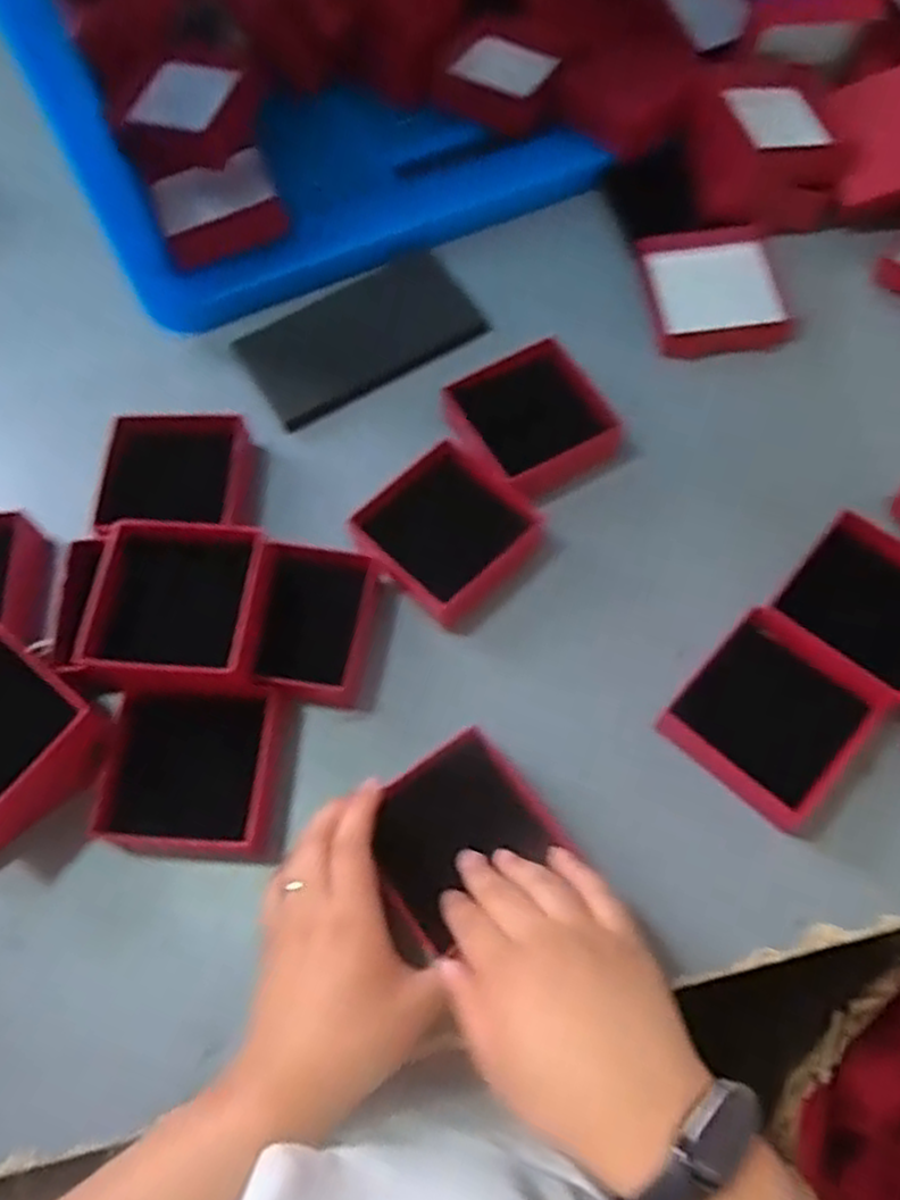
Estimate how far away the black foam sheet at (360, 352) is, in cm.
58.8
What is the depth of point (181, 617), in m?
0.439
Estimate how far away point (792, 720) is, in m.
0.447
